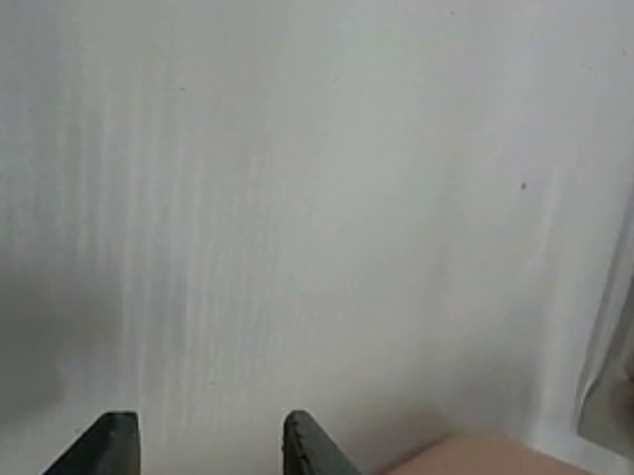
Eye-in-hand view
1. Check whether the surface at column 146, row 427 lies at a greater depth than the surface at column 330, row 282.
no
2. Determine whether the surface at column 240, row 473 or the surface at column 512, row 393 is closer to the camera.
the surface at column 240, row 473
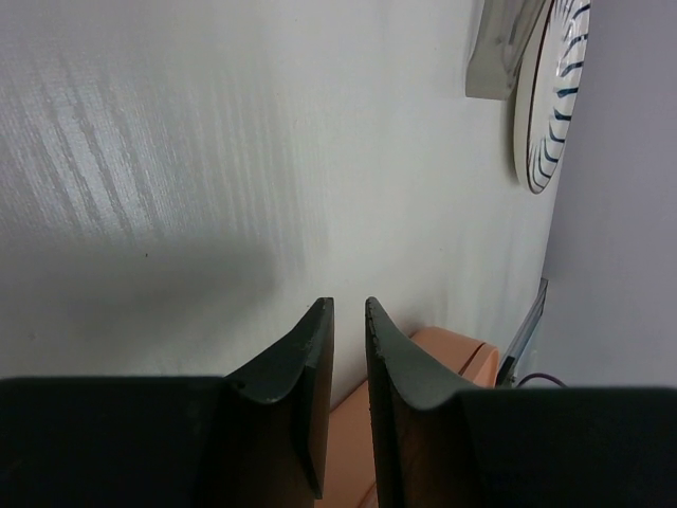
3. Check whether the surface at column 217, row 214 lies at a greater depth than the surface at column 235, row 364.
no
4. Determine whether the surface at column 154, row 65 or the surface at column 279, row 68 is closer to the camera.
the surface at column 154, row 65
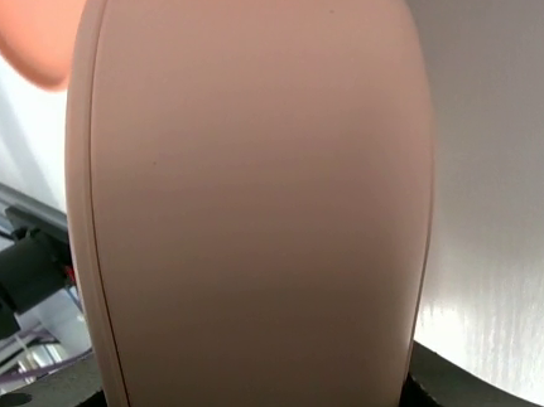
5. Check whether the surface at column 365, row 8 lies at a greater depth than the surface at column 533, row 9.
no
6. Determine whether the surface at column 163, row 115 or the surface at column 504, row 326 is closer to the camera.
the surface at column 163, row 115
